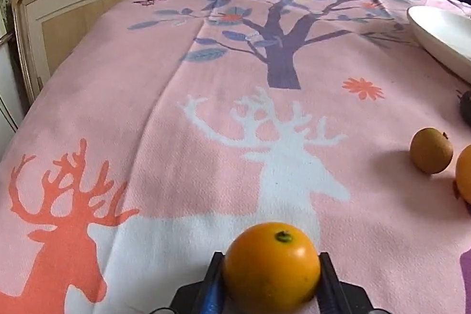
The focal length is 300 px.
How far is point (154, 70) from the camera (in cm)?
22.2
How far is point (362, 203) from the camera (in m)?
0.15
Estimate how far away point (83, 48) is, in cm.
27.0
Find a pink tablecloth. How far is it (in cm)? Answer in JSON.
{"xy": [160, 123], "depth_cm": 17.7}
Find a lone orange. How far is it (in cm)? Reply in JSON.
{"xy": [271, 278], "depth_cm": 9.6}
